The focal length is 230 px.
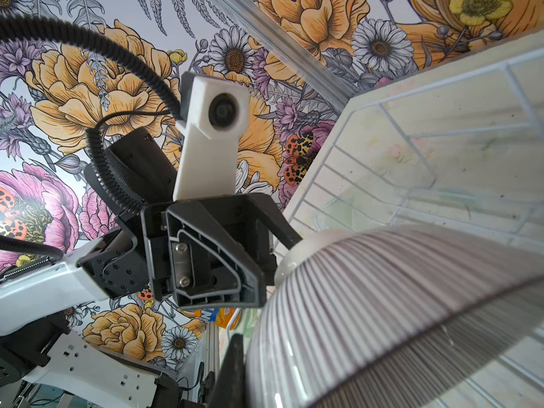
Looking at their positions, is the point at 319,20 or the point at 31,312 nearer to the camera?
the point at 31,312

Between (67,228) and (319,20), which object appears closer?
(319,20)

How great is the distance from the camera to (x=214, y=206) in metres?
0.16

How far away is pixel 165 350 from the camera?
0.73 metres

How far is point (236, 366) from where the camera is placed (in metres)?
0.07

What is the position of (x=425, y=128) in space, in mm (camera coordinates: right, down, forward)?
(217, -100, 354)

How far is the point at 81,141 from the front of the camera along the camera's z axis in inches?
21.76

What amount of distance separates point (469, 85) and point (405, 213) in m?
0.18

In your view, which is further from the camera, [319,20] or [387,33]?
[319,20]

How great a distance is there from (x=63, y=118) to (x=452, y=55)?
0.82 meters

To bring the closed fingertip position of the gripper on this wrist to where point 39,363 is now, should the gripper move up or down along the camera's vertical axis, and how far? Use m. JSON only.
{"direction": "down", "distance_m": 0.153}

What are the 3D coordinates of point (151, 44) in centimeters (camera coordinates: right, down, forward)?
(-29.9, -36.4, 55.3)

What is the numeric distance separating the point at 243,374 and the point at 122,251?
21.0 centimetres

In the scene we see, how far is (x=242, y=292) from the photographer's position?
0.11 m

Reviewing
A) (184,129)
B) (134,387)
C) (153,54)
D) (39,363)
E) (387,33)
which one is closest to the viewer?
(184,129)

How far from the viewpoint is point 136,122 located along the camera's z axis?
0.57m

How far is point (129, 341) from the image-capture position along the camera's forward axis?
69.2cm

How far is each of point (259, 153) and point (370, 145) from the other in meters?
0.32

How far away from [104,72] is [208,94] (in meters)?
0.60

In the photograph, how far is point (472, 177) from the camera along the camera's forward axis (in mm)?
261

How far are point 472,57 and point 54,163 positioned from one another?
861mm

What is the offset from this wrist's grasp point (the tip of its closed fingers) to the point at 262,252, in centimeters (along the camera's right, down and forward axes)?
(0.2, -2.0, 8.1)

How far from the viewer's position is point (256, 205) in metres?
0.16

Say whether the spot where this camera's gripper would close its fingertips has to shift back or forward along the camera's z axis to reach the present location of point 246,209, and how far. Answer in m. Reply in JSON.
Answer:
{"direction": "forward", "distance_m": 0.083}

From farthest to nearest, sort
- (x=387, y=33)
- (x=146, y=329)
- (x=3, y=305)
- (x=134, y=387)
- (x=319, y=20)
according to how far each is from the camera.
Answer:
1. (x=146, y=329)
2. (x=319, y=20)
3. (x=387, y=33)
4. (x=134, y=387)
5. (x=3, y=305)

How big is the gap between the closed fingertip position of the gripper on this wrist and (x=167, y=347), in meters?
0.83

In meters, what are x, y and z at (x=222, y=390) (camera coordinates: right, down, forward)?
(-0.014, 0.049, 0.060)
